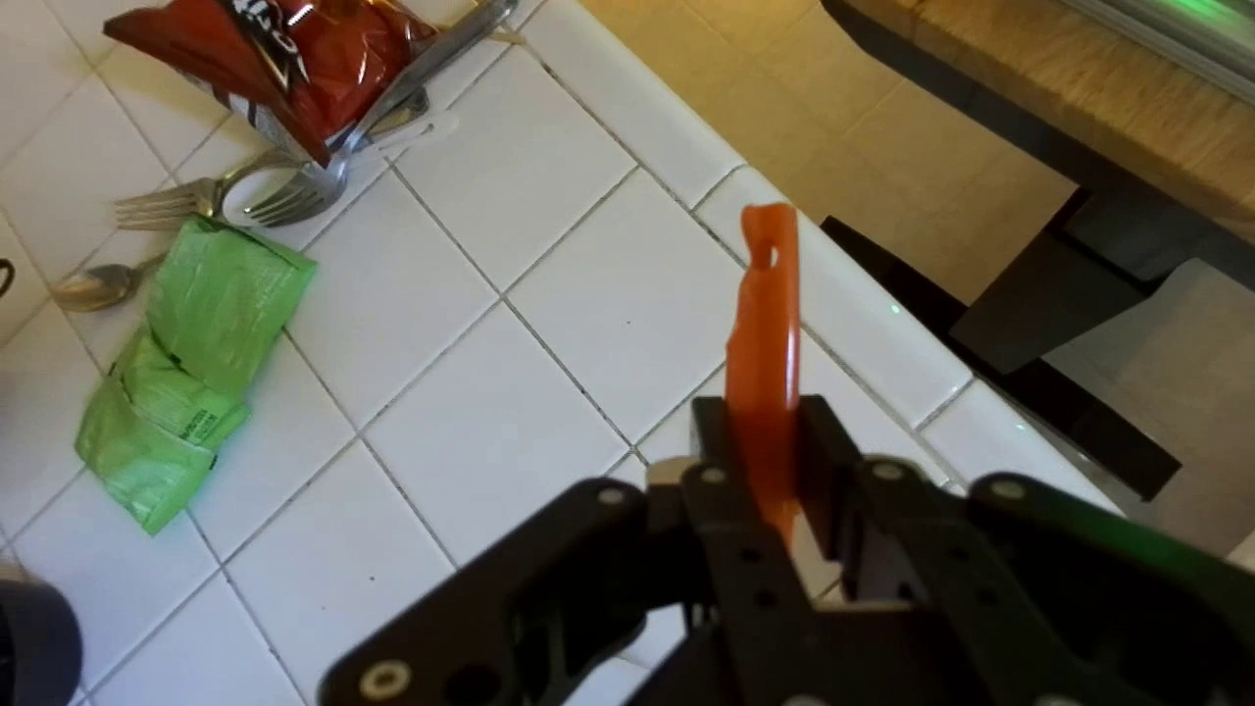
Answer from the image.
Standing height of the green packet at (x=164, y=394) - 0.027 metres
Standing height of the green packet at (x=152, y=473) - 0.026 metres
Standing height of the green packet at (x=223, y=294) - 0.030 metres
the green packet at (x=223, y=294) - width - 0.081 metres
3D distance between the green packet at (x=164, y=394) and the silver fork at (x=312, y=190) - 0.146 metres
